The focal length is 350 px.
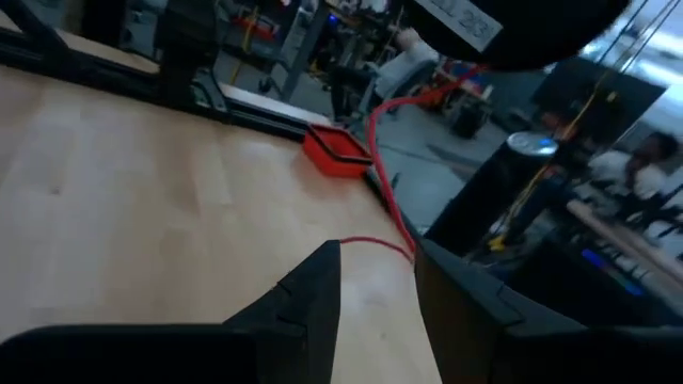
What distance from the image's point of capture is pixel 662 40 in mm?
3482

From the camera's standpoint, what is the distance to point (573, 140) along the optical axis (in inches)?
91.40

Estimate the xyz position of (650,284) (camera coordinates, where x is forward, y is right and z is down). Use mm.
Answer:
(1861, 1657, 492)

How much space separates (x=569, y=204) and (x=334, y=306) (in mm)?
2547

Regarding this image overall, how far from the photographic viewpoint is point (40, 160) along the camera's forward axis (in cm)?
35.6

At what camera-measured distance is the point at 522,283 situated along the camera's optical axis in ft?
6.511

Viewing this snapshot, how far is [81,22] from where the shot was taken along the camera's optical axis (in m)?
0.817

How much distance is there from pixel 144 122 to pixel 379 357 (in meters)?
0.450

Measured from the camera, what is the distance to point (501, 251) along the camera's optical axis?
8.135 feet

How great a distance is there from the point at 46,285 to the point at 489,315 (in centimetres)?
33.1

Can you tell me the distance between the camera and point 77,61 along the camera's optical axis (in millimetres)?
493

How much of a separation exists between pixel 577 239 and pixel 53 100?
263.5 centimetres

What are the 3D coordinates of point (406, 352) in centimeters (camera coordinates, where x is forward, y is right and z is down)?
(39.4, 7.0, 18.1)

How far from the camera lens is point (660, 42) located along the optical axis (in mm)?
3498

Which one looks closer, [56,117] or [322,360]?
[322,360]

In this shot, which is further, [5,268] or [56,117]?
[56,117]

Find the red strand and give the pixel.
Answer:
(386,192)

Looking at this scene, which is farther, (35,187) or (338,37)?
(338,37)
